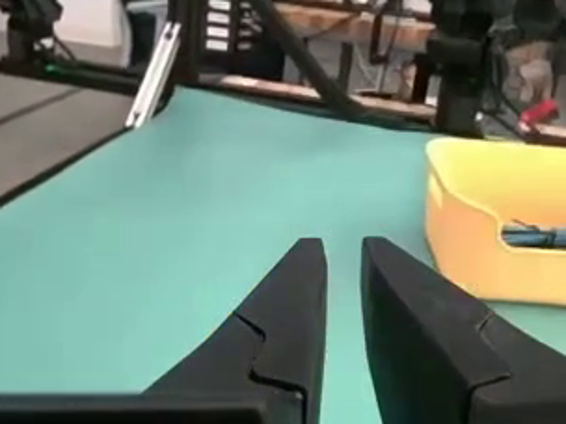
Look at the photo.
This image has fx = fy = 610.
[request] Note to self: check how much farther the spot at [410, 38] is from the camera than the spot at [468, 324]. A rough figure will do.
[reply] 147 cm
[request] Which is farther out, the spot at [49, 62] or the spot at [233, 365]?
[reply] The spot at [49, 62]
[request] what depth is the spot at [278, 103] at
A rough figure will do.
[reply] 77 cm
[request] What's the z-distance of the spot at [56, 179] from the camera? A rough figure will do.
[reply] 54 cm
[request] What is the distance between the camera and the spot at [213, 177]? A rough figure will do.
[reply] 56 cm
